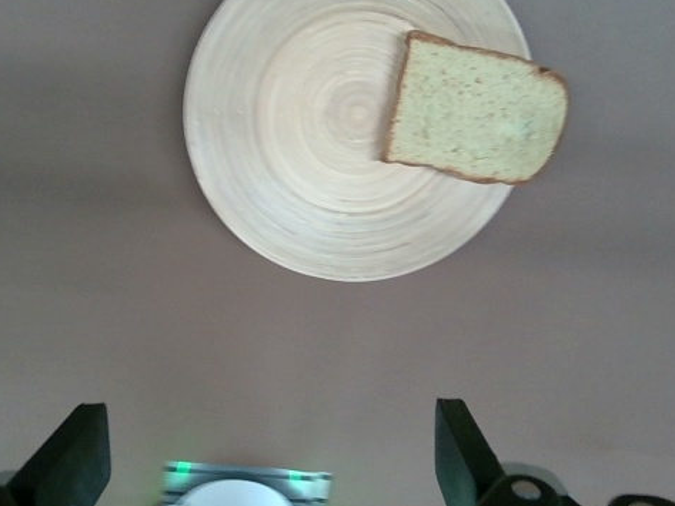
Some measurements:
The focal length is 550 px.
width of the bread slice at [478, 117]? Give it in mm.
139
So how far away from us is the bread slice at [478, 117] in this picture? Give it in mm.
466
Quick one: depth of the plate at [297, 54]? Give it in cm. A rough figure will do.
48
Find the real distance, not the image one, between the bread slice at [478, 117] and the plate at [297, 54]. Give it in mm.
163
